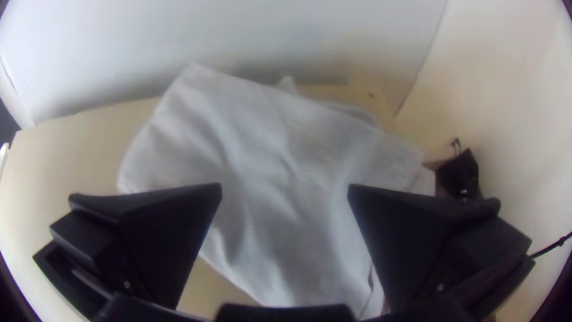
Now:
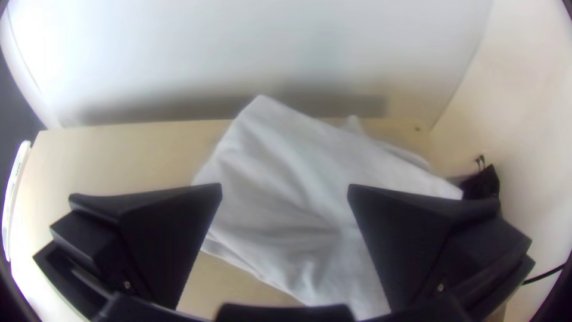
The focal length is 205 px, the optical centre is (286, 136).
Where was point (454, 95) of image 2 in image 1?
[420, 72]
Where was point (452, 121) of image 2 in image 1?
[421, 99]
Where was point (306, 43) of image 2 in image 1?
[259, 24]
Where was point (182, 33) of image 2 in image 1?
[143, 24]
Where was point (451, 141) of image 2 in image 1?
[423, 121]
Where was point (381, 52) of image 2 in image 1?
[337, 29]
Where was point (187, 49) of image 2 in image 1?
[149, 39]
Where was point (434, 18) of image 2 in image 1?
out of view
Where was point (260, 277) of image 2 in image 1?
hidden
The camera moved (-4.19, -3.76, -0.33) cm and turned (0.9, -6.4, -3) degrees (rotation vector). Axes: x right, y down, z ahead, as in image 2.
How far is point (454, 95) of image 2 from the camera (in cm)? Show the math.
In image 1: (420, 72)
Lens distortion: too large to triangulate
Depth ≈ 45.6 cm
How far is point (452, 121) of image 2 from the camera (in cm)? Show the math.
In image 1: (421, 99)
Lens distortion: too large to triangulate
Depth ≈ 53.4 cm
